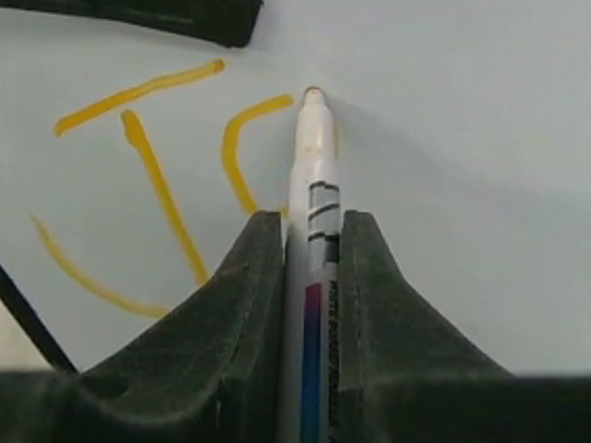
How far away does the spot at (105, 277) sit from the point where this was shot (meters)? approx. 0.215 m
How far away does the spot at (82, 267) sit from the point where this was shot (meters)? approx. 0.214 m
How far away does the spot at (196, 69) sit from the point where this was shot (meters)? approx. 0.179 m
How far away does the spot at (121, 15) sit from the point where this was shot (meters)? approx. 0.160 m
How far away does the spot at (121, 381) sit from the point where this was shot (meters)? approx. 0.080 m
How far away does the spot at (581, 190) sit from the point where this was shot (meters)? approx. 0.191 m
